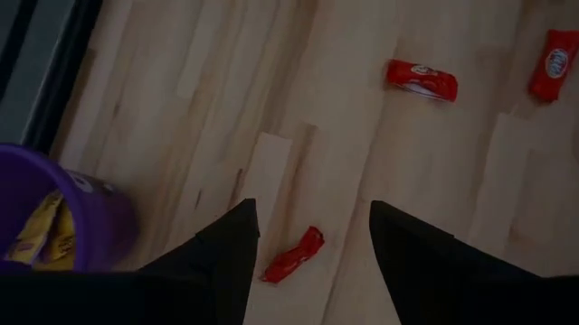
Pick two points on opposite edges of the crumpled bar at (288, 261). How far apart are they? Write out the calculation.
Physical span ≈ 8.2 cm
Edge pixels: (266, 281), (322, 232)
Span in pixels = √((322 - 266)² + (281 - 232)²) = 74 px
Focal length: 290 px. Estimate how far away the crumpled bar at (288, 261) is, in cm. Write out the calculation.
Depth = focal length · physical span / span in pixels = 290 · 8.2 / 74 = 32.1 cm
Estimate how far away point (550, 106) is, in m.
0.35
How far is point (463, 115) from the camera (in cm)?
35.7
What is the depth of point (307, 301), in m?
0.34
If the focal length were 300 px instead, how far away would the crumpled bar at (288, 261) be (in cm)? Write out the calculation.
Depth = focal length · physical span / span in pixels = 300 · 8.2 / 74 = 33.2 cm
